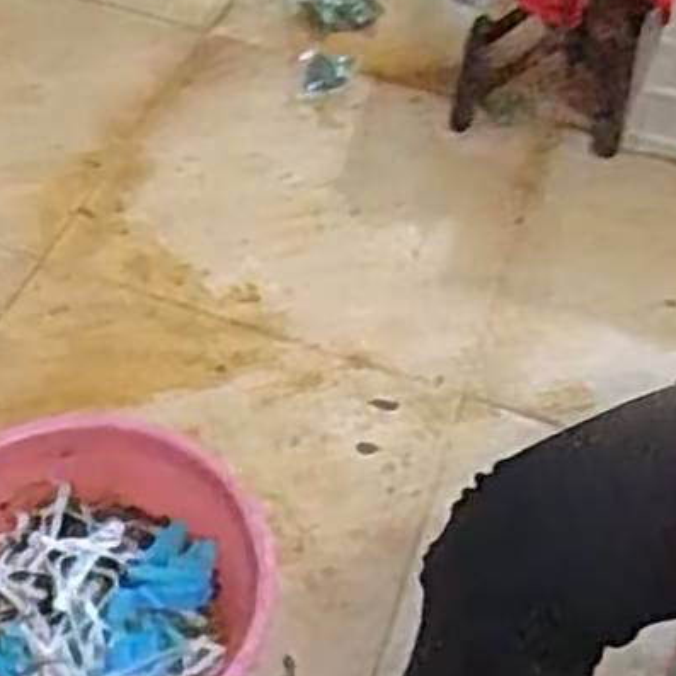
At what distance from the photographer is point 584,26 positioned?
6.176 ft

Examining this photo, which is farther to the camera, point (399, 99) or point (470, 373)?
point (399, 99)

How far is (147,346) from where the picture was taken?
4.887 feet

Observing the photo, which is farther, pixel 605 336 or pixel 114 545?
pixel 605 336

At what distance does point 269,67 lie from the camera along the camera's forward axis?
6.234 feet

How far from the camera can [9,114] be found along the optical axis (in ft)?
5.755

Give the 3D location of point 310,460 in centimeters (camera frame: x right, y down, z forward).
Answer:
(-3.4, 14.7, 142.6)

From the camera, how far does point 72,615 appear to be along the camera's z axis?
118.9 cm

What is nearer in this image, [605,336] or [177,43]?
[605,336]

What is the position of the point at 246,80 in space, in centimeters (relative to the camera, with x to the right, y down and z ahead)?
(-14.9, -41.9, 188.1)

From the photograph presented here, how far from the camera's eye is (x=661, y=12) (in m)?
1.701

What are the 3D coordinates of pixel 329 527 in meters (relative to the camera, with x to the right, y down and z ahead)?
(-0.011, 0.213, 1.353)

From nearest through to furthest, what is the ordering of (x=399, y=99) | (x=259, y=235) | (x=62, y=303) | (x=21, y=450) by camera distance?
(x=21, y=450) < (x=62, y=303) < (x=259, y=235) < (x=399, y=99)

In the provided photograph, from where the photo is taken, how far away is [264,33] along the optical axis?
196.3 cm

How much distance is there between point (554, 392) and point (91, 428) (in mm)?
591

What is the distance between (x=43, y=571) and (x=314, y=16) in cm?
112.6

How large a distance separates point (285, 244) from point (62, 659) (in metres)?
0.694

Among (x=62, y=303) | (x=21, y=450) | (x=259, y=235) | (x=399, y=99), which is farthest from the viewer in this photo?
(x=399, y=99)

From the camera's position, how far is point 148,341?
1.491 m

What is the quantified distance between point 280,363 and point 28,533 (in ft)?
1.334

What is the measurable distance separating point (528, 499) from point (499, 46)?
3.870ft

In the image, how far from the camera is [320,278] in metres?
1.620

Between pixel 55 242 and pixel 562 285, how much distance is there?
710 millimetres
